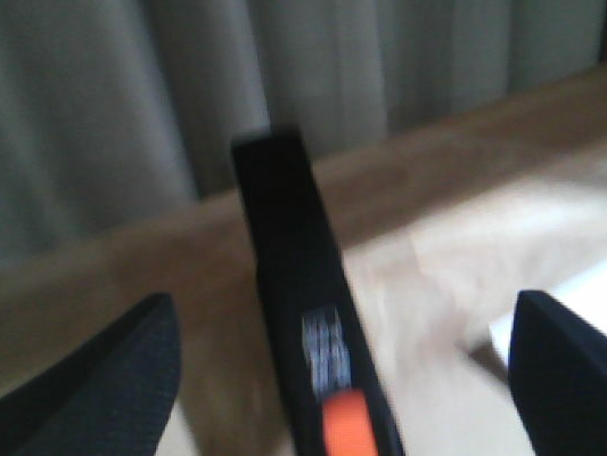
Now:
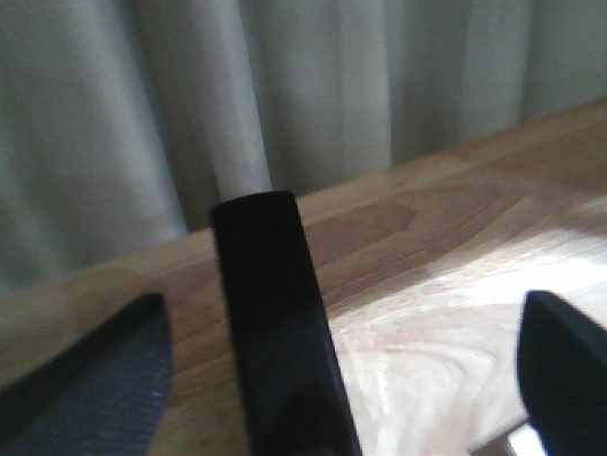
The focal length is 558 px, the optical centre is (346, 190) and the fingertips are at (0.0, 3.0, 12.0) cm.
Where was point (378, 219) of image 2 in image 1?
[375, 179]
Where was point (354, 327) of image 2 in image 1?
[356, 262]
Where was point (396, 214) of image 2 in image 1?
[391, 175]
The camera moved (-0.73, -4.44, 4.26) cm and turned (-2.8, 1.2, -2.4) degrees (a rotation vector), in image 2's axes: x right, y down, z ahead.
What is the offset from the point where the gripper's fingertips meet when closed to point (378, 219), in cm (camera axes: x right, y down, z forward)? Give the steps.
Match in image 1: (375, 179)
Lens distortion: small
Without the rotation = (375, 179) rotated by (2.8, -1.2, 2.4) degrees = (364, 153)
Parallax in y = 153 - 219 = -66 px
Pixels from centre = 153 - 190 = -37 px
Depth = (focal length * move down - pixels from centre * move ahead) / parallax = (558 * (-4.44) - (-37) * 4.26) / (-66) = (-2477.52 - (-157.62)) / (-66) = -2319.9 / (-66) = 35.1 cm
Right of the camera = (x - centre x) * depth / focal length = (378 - 346) * 35.1 / 558 = 2.0 cm
Down from the camera = (y - centre y) * depth / focal length = (219 - 190) * 35.1 / 558 = 1.8 cm
Offset = (right, down, depth) - fingertips = (2.0, 1.8, 35.1) - (0.0, 3.0, 12.0) = (2.0, -1.2, 23.1) cm
Would closing now pinch that exact spot? no
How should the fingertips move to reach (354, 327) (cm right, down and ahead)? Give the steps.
Match in image 1: (356, 262)
Lens distortion: small
Without the rotation = (356, 262) rotated by (2.8, -1.2, 2.4) degrees = (342, 235)
Parallax in y = 235 - 327 = -92 px
Pixels from centre = 235 - 190 = 45 px
Depth = (focal length * move down - pixels from centre * move ahead) / parallax = (558 * (-4.44) - 45 * 4.26) / (-92) = (-2477.52 - 191.7) / (-92) = -2669.22 / (-92) = 29.0 cm
Right of the camera = (x - centre x) * depth / focal length = (354 - 346) * 29.0 / 558 = 0.4 cm
Down from the camera = (y - centre y) * depth / focal length = (327 - 190) * 29.0 / 558 = 7.1 cm
Offset = (right, down, depth) - fingertips = (0.4, 7.1, 29.0) - (0.0, 3.0, 12.0) = (0.4, 4.1, 17.0) cm
Would closing now pinch that exact spot? no
